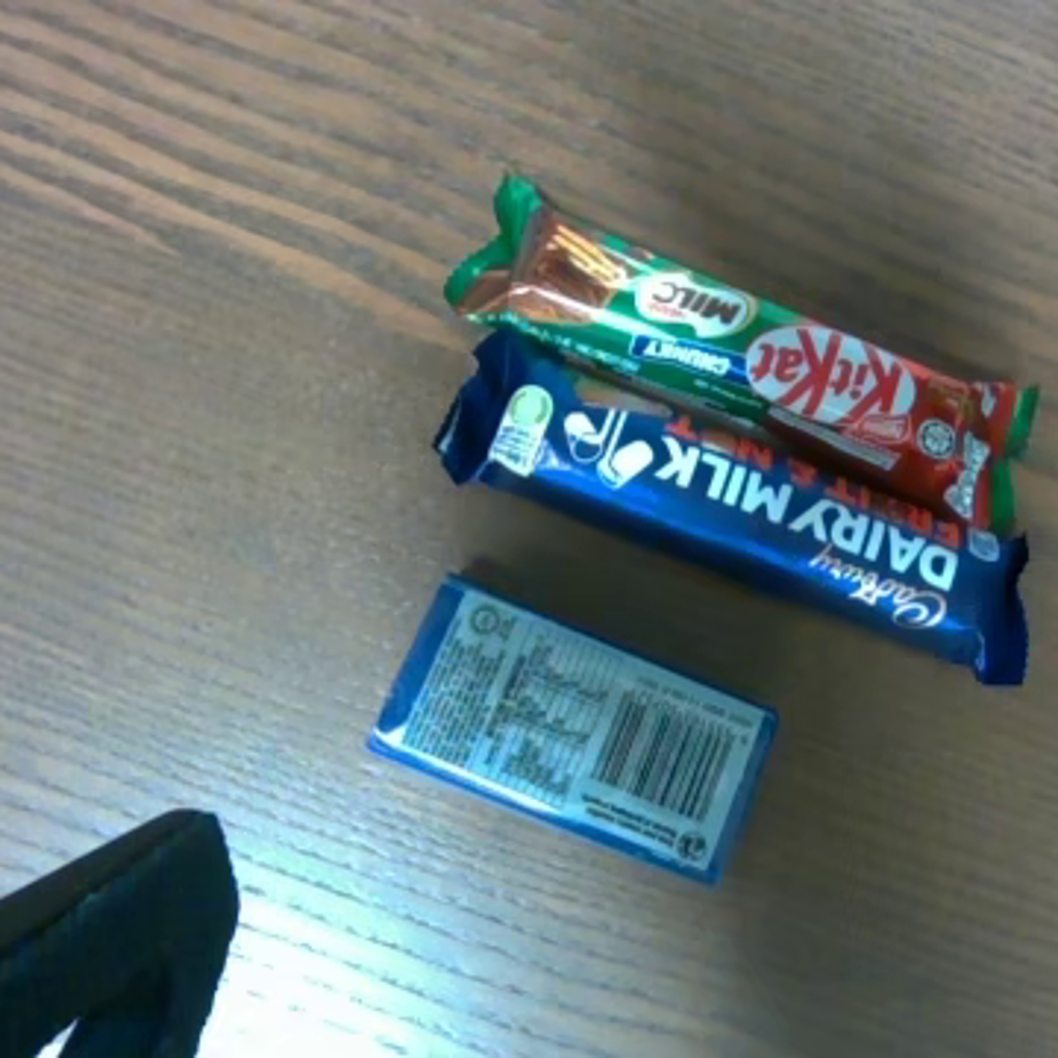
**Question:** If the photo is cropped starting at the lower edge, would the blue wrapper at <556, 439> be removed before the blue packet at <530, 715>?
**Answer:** No.

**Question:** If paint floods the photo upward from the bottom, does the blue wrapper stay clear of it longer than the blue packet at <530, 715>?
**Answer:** Yes.

